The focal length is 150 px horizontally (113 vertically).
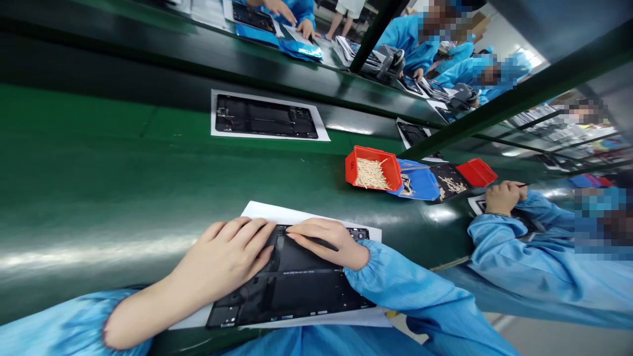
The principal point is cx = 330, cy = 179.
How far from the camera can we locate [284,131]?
398 mm

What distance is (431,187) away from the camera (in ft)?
1.357

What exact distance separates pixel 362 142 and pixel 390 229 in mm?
346

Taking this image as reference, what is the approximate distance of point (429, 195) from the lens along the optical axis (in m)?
0.409

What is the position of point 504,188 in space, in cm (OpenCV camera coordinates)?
(55.5, 3.7, 49.4)

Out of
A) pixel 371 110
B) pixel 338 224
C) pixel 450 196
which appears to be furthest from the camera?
pixel 371 110

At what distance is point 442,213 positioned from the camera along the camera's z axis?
45.9cm

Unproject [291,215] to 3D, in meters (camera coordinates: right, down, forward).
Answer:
(-0.073, 0.088, 0.284)

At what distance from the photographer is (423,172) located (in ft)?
1.450

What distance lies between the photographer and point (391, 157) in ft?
1.333

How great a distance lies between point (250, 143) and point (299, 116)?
0.196 m

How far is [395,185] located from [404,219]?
11.5cm

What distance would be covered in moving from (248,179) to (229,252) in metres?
0.162

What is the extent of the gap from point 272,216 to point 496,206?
2.142 ft

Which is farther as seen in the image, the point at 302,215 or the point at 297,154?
the point at 297,154

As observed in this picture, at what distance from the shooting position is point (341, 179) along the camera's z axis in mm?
384

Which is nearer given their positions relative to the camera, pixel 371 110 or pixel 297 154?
pixel 297 154

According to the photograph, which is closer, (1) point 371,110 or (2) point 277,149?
(2) point 277,149

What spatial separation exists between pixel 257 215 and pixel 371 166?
306 mm

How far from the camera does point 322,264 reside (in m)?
0.265

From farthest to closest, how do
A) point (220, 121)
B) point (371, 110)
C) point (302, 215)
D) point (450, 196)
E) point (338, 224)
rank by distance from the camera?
1. point (371, 110)
2. point (450, 196)
3. point (220, 121)
4. point (302, 215)
5. point (338, 224)

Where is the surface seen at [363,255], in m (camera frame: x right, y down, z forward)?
(0.052, 0.160, 0.247)

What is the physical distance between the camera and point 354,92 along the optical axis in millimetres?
826
